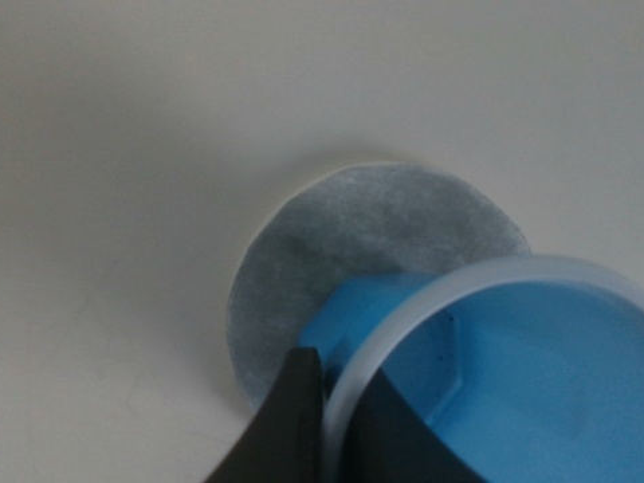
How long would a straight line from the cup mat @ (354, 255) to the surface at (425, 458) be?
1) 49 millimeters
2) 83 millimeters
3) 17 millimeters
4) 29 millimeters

2)

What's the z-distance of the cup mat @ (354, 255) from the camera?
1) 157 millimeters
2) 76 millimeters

1)

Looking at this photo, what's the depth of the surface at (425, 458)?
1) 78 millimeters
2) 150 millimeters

1)

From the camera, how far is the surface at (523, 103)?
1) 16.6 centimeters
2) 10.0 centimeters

1)

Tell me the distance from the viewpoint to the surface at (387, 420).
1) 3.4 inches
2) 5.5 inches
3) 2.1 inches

1)

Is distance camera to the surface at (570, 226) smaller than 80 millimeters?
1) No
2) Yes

1)

